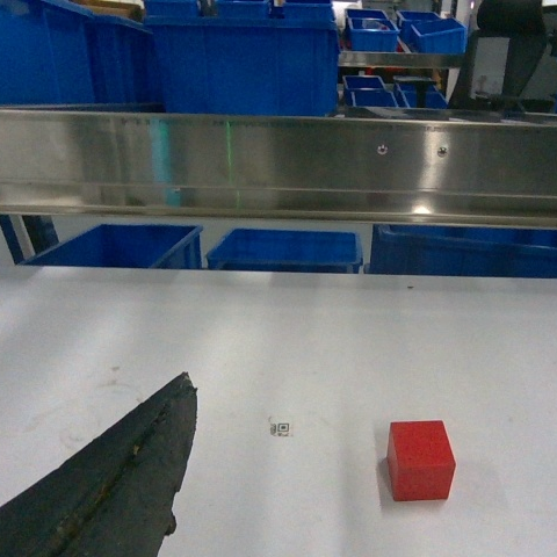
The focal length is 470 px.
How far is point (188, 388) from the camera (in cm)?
9.4
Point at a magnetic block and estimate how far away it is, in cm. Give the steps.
Pixel: (419, 460)
Edge pixels: (421, 421), (421, 500)
Apparent size = 500 − 421 = 79 px
Actual size ≈ 4.9 cm
Distance from the camera = focal length × actual size ÷ apparent size = 470 × 4.9 ÷ 79 = 29.2 cm
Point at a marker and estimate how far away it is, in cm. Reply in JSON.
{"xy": [279, 429], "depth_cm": 34.6}
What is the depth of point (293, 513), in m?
0.290
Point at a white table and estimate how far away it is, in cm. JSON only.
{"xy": [522, 338], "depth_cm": 45.5}
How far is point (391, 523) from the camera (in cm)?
28.5
